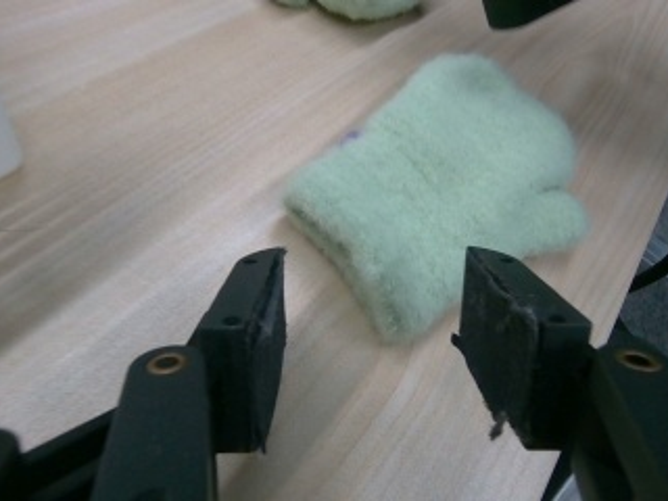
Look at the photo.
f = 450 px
1. Say which is more distant from the camera: the spot at pixel <410, 282> or the spot at pixel <193, 107>.
the spot at pixel <193, 107>
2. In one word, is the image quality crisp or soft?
Soft
3. Work out whether the spot at pixel <362, 147> or the spot at pixel <270, 297> is the more distant one.
the spot at pixel <362, 147>
4. I'd like to know which is nearer the camera: the spot at pixel <493, 94> or the mitten at <439, 197>.
the mitten at <439, 197>
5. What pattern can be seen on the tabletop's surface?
The tabletop has a pale, streaky wood-grain pattern.
6. How much more depth does the spot at pixel <341, 138> have than the spot at pixel <535, 431> in millimetres? A rough figure will do.
96 mm
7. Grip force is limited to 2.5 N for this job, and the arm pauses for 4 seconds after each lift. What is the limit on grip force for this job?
2.5 N
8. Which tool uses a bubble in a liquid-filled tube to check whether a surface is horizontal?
A spirit level
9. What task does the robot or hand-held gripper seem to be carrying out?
Picking up a mitten
